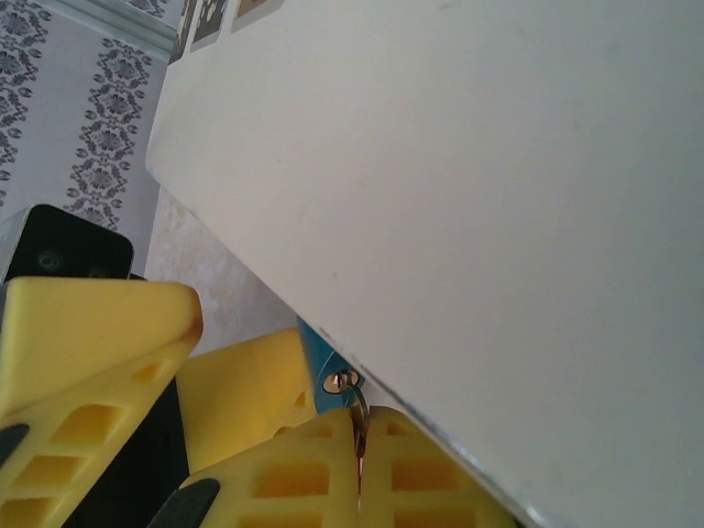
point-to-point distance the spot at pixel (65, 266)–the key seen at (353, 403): 5.2 inches
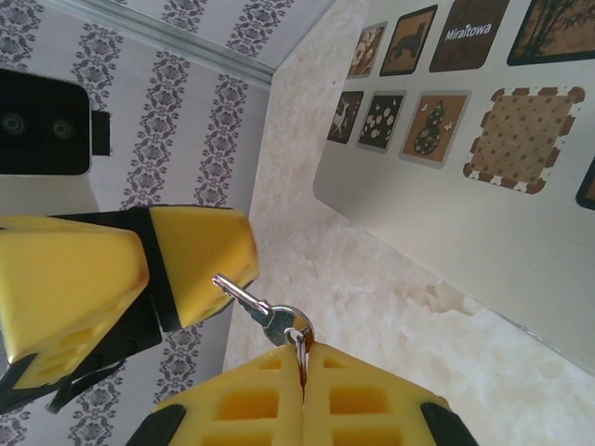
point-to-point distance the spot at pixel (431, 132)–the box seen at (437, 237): 2.2 inches
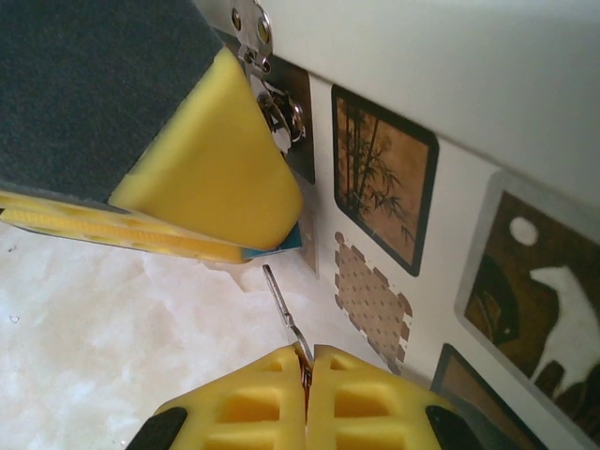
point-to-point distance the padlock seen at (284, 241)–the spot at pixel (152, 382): 4.8 inches
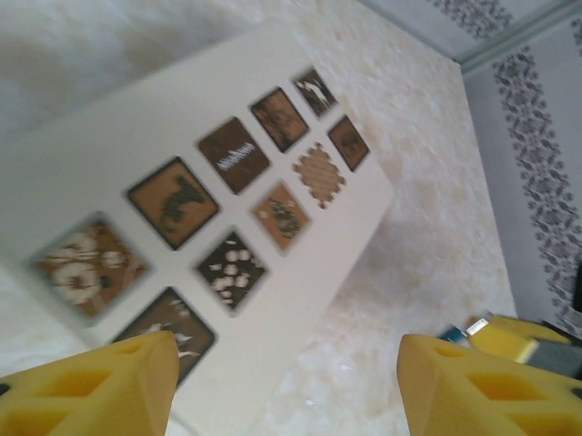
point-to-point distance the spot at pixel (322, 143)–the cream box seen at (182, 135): 4.4 inches
